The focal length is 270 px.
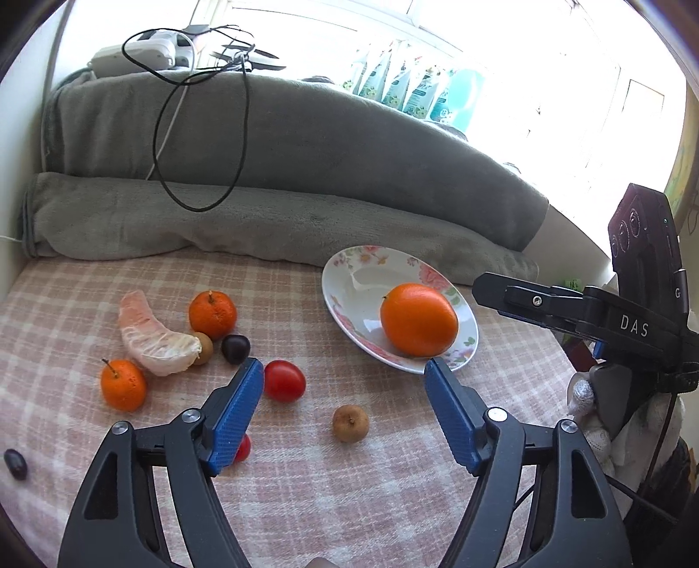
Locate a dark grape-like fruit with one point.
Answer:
(15,464)

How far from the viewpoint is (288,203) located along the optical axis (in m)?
0.276

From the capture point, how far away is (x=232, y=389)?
0.086m

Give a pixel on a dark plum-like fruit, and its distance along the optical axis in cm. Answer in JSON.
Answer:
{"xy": [236, 348], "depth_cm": 19.2}

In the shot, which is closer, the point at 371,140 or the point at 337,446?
the point at 337,446

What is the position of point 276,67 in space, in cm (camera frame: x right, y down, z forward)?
(-17.8, -58.6, 51.0)

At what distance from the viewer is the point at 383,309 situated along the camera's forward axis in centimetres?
22.8

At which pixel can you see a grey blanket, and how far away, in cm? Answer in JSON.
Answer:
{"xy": [306, 144], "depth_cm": 26.3}

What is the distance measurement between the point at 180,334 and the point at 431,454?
21.7 centimetres

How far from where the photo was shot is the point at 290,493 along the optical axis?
5.29 inches

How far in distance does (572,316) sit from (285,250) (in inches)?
10.54

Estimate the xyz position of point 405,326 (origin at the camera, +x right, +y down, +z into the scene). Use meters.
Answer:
(0.050, 0.029, 0.215)

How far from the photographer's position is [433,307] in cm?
21.9

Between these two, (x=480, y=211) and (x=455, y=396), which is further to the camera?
(x=480, y=211)

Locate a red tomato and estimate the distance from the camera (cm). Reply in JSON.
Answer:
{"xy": [284, 381], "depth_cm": 17.5}

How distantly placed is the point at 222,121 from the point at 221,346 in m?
0.225

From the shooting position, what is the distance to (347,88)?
528 millimetres

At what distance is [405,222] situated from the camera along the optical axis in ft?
1.092

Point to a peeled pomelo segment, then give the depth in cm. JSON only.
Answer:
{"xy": [153, 337], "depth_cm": 15.9}

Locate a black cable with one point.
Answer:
(245, 131)

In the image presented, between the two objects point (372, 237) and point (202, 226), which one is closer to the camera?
point (202, 226)

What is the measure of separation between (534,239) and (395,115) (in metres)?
0.394

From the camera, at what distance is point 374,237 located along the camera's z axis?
324 mm
